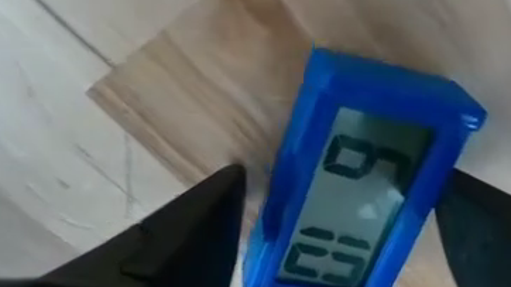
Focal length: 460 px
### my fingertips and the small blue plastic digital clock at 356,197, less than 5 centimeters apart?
yep

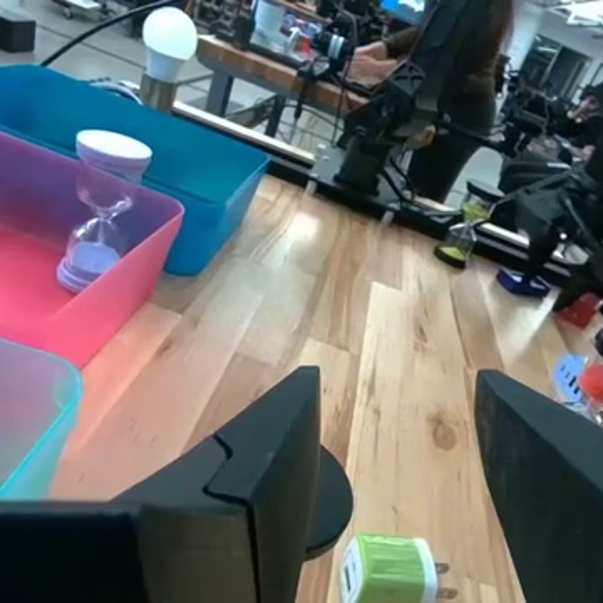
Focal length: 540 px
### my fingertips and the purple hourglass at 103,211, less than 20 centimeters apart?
nope

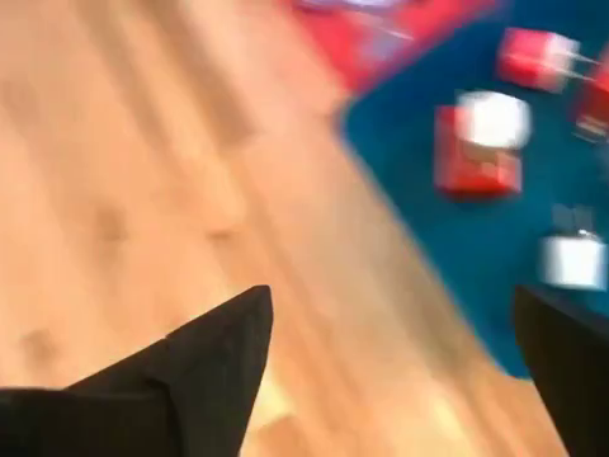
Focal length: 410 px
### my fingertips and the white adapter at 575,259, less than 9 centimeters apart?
nope

